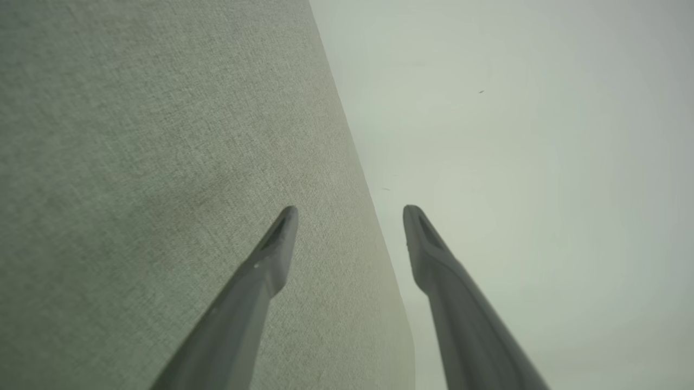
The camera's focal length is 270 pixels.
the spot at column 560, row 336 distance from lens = 82.2 centimeters
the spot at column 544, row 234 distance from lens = 66.3 centimeters
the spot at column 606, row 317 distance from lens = 74.0 centimeters
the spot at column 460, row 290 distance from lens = 6.9 centimeters
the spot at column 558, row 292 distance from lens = 74.3 centimeters
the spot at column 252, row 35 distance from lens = 19.8 centimeters
